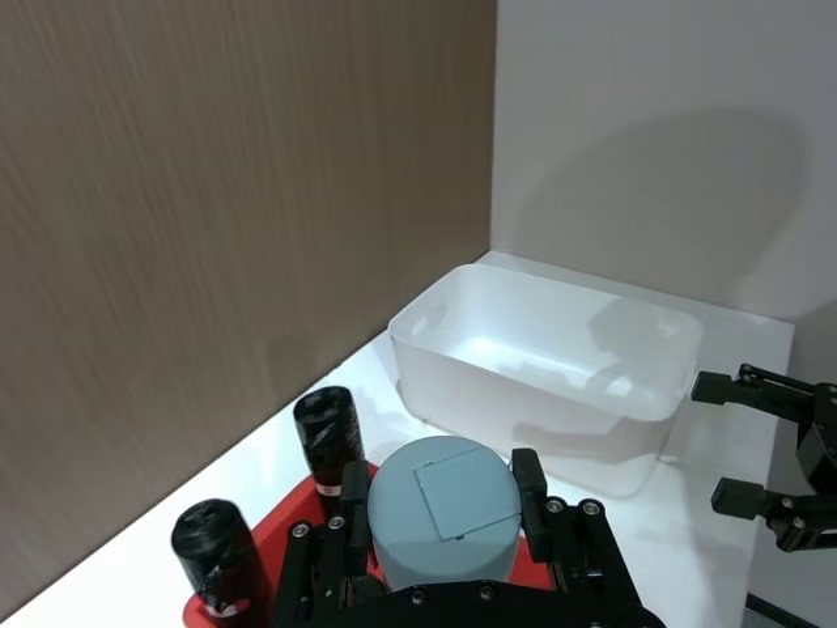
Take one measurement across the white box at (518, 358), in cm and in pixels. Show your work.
True size ≈ 33.5 cm
Opposite edges: (396, 316), (673, 413)
Apparent size = √((673 − 396)² + (413 − 316)²) = 293 px
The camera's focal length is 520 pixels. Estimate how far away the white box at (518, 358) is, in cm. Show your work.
Distance = focal length × true size / apparent size = 520 × 33.5 / 293 = 59.5 cm
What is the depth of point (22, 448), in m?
0.40
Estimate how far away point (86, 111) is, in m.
0.37
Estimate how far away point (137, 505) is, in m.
0.50
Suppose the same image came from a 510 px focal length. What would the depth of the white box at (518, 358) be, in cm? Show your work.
Distance = focal length × true size / apparent size = 510 × 33.5 / 293 = 58.3 cm
